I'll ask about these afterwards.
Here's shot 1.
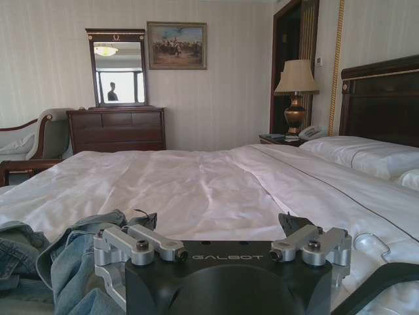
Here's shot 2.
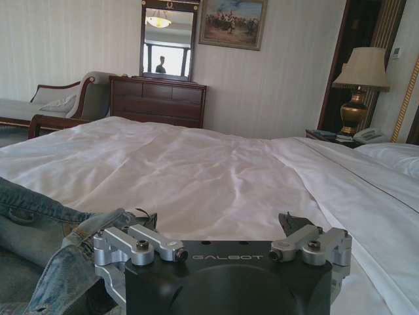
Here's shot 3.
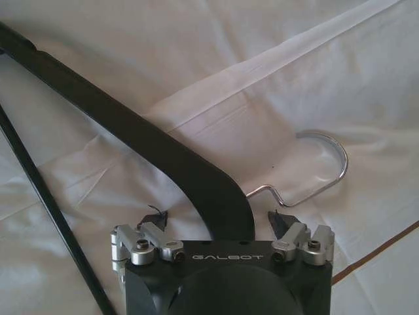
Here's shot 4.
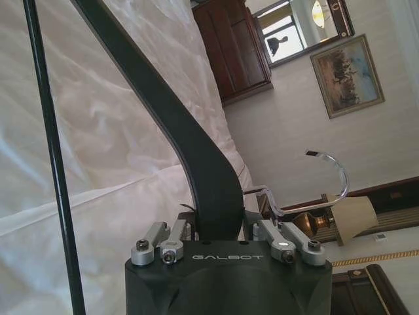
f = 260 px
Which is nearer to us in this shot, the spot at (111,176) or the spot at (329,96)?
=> The spot at (111,176).
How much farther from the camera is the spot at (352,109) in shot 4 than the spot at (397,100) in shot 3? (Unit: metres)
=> 2.82 meters.
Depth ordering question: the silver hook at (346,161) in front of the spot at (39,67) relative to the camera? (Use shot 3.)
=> No.
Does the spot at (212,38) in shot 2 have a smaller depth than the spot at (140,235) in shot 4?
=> No.
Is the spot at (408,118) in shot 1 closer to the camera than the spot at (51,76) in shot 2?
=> Yes.
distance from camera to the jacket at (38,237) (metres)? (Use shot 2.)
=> ~0.41 meters.
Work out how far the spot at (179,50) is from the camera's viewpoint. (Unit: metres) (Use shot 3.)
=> ~0.21 meters.
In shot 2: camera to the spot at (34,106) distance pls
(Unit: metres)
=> ~3.16 meters.
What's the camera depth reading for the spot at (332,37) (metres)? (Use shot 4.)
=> ~2.97 meters.
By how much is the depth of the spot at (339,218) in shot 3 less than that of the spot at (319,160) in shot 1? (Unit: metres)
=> 0.99 meters.
